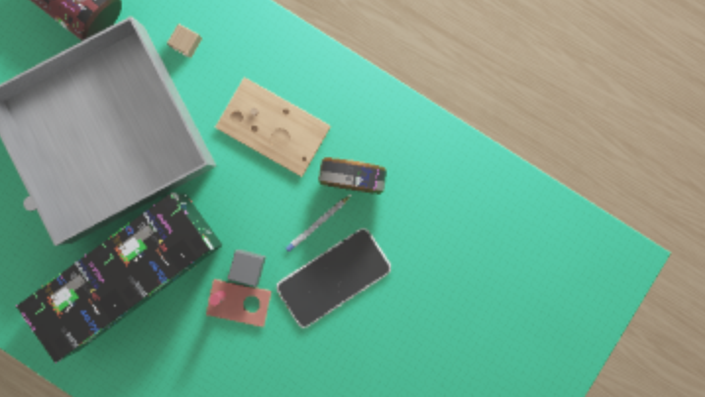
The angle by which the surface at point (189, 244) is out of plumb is 89°.
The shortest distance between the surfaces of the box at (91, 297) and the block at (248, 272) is 21 millimetres.
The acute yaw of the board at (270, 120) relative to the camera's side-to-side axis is 29°.
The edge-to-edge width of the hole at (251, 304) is 23 millimetres.
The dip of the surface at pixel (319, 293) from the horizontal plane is 0°.
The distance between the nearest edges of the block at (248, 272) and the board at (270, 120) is 113 millimetres.
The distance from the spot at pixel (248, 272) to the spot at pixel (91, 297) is 190 millimetres.
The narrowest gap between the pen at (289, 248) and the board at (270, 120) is 56 millimetres.
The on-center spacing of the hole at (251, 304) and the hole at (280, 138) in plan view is 218 millimetres.
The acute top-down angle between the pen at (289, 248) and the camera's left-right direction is 41°.
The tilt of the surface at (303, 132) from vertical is 90°.
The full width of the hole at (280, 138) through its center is 26 millimetres.
